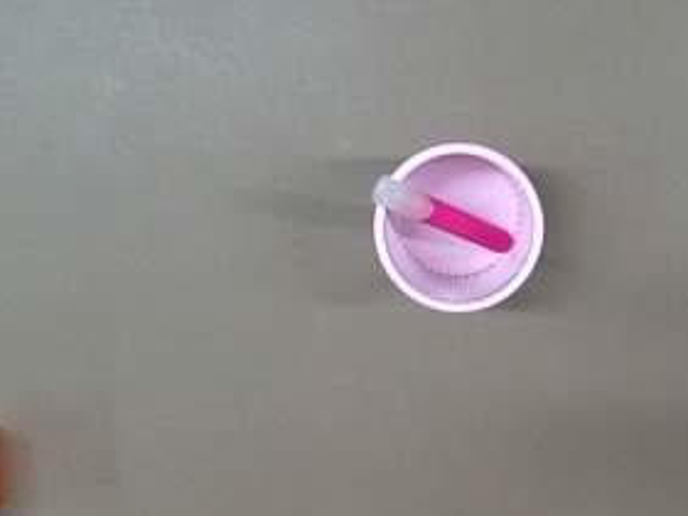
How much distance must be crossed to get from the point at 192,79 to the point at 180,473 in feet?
0.828

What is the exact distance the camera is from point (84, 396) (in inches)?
25.18

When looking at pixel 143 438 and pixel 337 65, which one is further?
pixel 143 438

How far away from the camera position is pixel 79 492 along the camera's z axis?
0.648 meters

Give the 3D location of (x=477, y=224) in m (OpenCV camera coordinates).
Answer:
(0.079, -0.019, 0.555)

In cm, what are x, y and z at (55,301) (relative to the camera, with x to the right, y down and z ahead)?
(-18.1, 2.9, 63.4)

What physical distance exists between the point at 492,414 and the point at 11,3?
38.8 cm

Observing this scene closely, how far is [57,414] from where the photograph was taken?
0.643 meters

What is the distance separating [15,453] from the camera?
2.130 ft

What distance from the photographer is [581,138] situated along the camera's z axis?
58.6 centimetres

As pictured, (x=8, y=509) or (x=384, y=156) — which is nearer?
(x=384, y=156)

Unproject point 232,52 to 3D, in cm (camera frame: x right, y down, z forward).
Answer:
(-6.6, -12.4, 60.3)

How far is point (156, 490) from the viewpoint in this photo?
64.2cm

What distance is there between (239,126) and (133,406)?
0.635 feet

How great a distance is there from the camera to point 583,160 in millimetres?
587

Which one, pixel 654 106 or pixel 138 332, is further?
pixel 138 332

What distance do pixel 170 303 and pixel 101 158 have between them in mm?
98

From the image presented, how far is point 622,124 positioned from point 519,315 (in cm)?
13.7

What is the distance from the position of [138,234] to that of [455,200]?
20.0 cm

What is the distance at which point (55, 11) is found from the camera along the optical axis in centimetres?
61.1

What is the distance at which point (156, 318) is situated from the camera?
628 mm
